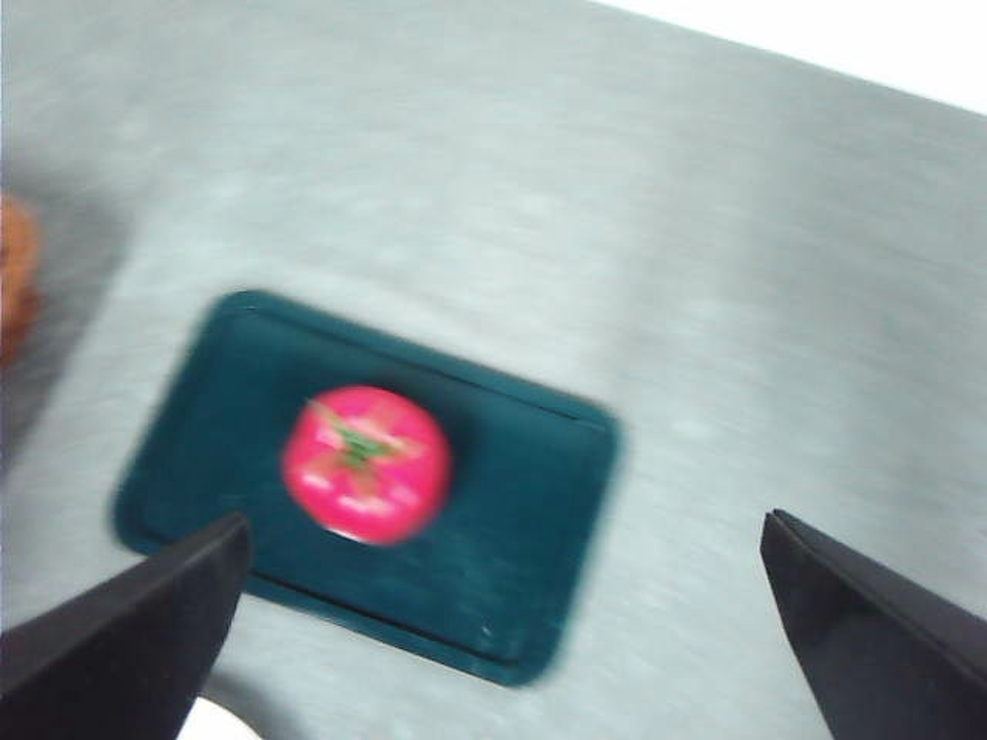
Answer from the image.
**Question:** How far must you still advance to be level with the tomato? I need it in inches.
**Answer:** 7.7 inches

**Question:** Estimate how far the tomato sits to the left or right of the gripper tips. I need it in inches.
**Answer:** left: 2.7 inches

